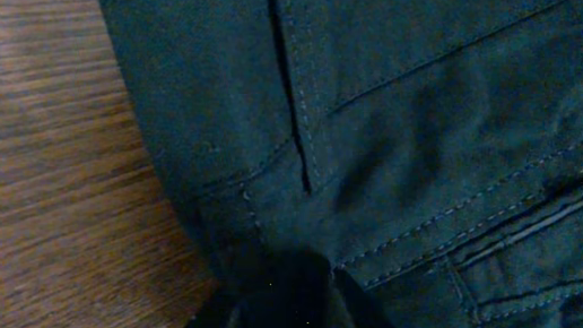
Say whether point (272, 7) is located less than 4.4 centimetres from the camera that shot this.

nope

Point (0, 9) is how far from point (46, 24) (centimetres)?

The distance is about 1.0 centimetres.

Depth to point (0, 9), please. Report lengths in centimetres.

Looks like 8.6 centimetres.

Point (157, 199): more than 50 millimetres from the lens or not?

yep

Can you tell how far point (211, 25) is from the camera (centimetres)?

About 10.3 centimetres.

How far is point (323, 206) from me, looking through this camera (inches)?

Approximately 4.5 inches.

